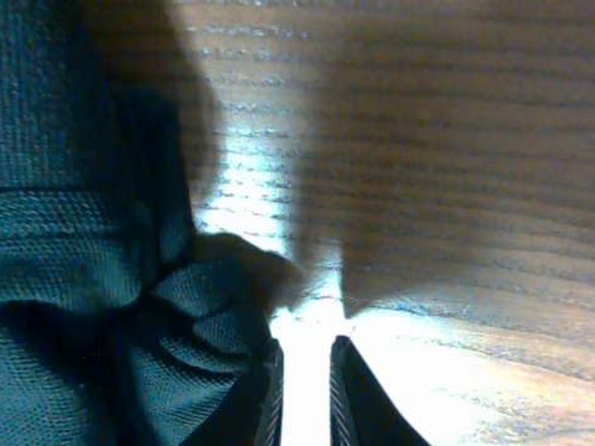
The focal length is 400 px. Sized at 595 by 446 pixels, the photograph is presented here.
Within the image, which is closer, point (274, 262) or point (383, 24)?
point (383, 24)

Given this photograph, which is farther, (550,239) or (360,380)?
(550,239)

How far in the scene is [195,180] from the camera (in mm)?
101

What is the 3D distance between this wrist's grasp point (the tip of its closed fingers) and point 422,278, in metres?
0.036

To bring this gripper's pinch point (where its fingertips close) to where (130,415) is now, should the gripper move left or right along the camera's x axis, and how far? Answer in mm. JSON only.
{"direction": "left", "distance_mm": 40}

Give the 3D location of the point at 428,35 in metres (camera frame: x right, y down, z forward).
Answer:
(0.027, -0.039, 0.081)

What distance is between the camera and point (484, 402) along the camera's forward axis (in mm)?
107

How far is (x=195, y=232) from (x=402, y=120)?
5.8 centimetres

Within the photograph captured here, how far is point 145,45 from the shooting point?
9.2 centimetres

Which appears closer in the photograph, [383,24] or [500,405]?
[383,24]

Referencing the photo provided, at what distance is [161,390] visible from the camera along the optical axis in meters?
0.090

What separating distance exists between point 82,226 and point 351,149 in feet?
0.188

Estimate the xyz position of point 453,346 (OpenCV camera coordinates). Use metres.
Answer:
(0.041, 0.032, 0.103)

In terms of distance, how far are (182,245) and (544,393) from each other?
102 mm

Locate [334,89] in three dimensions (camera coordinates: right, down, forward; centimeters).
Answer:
(0.8, -2.9, 8.8)

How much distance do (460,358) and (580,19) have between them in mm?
81

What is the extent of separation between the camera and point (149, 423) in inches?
3.66

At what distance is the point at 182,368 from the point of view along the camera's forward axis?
90mm

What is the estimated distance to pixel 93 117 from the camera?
0.075 meters

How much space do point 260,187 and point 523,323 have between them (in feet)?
0.241

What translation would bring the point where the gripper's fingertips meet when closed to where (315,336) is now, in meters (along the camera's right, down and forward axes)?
(0.003, -0.004, 0.015)

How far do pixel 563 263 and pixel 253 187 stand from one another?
2.96 inches

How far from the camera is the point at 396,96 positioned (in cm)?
8.6

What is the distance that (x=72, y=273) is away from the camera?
0.251 ft
